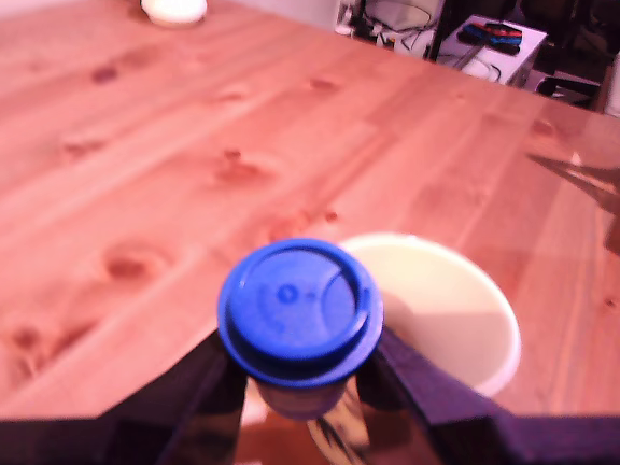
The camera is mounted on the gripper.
the cup at (300,306) aperture needed (mm): 33
